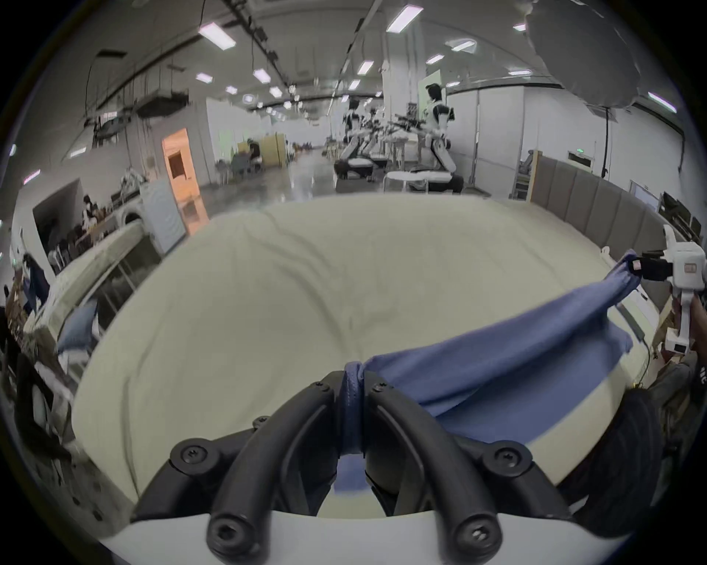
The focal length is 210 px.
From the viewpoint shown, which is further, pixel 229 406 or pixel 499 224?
pixel 499 224

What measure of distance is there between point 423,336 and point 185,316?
0.478 metres

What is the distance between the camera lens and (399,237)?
572mm

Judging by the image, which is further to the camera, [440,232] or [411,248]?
[440,232]

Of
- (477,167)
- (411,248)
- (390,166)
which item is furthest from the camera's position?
(390,166)

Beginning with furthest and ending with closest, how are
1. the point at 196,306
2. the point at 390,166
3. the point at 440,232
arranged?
the point at 390,166 > the point at 440,232 > the point at 196,306

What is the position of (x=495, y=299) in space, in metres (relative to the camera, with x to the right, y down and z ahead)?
(0.281, 0.032, 0.355)

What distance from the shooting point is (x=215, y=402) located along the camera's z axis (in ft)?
0.728

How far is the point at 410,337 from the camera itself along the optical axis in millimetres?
304

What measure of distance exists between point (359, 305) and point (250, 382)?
0.219 metres

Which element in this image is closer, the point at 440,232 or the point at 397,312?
the point at 397,312

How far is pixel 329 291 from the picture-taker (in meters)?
0.401

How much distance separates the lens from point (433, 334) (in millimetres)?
306

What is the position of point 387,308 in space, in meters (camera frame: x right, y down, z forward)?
(0.058, 0.043, 0.356)

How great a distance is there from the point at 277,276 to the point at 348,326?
220 millimetres

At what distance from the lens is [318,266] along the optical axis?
0.472 meters

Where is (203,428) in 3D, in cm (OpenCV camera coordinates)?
(-20.2, 19.6, 18.8)

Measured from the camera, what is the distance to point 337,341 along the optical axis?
0.307 m

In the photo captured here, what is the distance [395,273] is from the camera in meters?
0.436

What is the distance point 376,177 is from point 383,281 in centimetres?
384.1

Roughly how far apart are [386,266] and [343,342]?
0.218 m

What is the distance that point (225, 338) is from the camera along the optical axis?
1.032 ft

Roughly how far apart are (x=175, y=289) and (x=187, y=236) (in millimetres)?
2464
